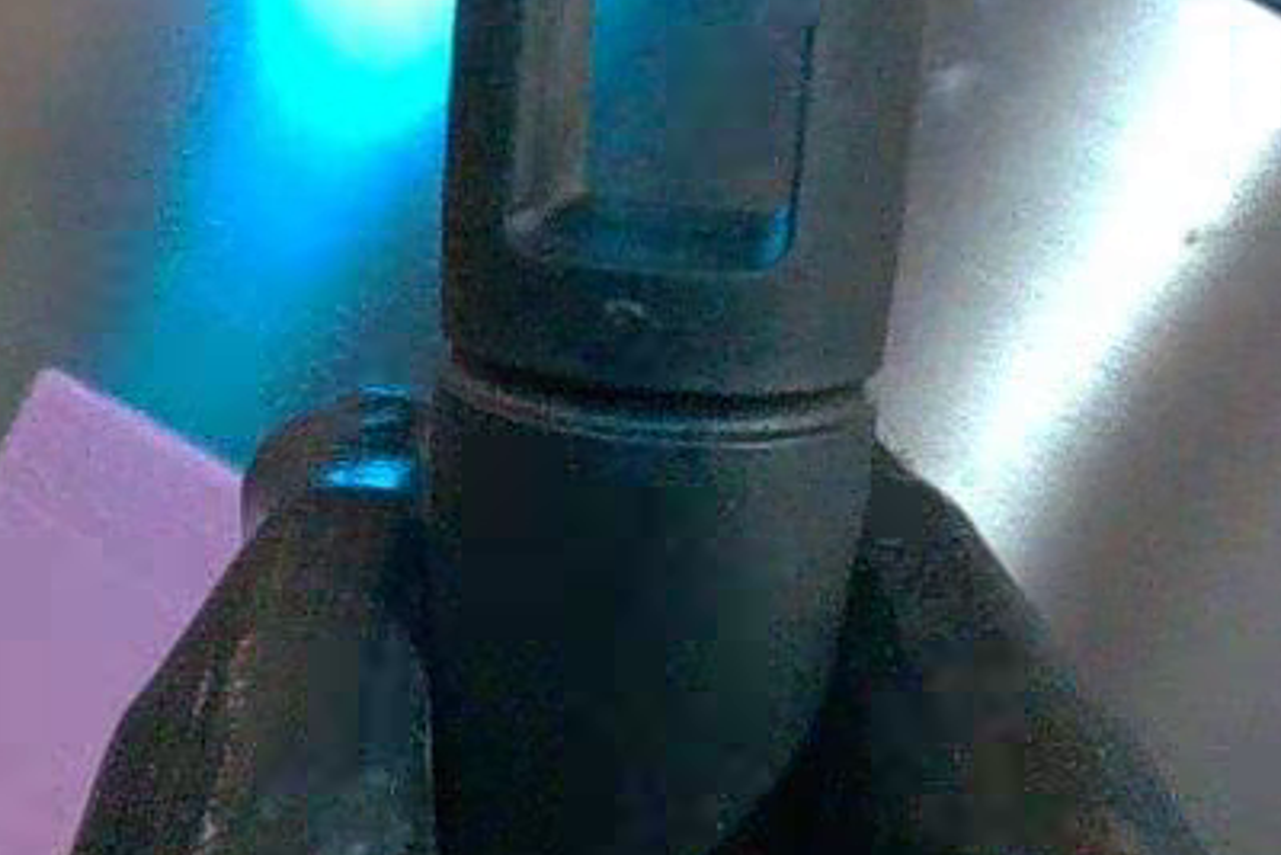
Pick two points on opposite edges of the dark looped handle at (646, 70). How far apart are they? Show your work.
Real size ≈ 2.3 cm
Endpoints: (454, 58), (918, 89)
Apparent size = sqrt((918 - 454)^2 + (89 - 58)^2) = 465 px
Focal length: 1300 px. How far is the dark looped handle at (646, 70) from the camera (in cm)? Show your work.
Depth = focal length * real size / apparent size = 1300 * 2.3 / 465 = 6.4 cm
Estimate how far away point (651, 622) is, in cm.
6.2
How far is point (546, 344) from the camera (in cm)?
6.3
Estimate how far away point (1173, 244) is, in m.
0.283
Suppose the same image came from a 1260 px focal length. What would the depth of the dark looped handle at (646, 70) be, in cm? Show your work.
Depth = focal length * real size / apparent size = 1260 * 2.3 / 465 = 6.2 cm
